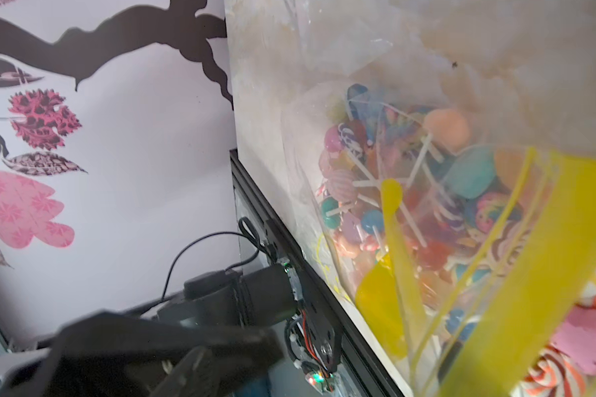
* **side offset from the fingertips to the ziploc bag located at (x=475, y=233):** 0.068 m to the right
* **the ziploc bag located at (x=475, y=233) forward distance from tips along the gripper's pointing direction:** 0.066 m
